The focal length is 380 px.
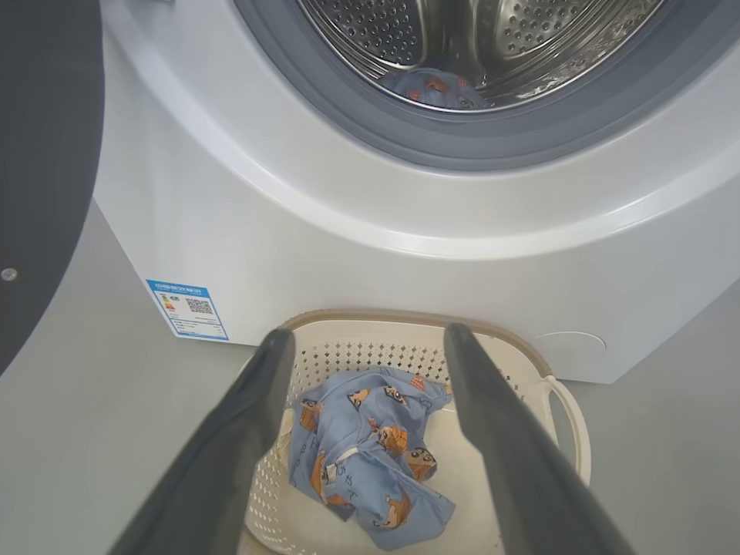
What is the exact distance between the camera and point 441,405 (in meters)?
0.43

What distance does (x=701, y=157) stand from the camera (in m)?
0.25

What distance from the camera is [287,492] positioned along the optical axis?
1.222ft

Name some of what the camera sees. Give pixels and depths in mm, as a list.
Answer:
- grey gasket (427, 146): 269 mm

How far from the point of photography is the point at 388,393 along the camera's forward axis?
1.321 feet

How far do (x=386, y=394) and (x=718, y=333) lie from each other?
0.54 meters

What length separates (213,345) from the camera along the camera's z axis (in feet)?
1.61

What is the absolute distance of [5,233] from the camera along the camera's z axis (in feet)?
0.58

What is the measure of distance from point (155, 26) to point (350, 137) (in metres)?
0.13

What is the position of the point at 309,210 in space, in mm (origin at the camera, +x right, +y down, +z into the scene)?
(-49, -54, 307)

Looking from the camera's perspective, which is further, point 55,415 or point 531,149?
point 55,415

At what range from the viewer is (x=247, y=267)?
359 millimetres

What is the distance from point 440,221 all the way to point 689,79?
0.600 ft

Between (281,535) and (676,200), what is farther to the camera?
(281,535)

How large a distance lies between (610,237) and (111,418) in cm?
52.6

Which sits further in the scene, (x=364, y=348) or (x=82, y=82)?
(x=364, y=348)

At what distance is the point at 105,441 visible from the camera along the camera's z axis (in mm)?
408

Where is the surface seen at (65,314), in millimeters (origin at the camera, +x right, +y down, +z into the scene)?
(-403, 50, 505)
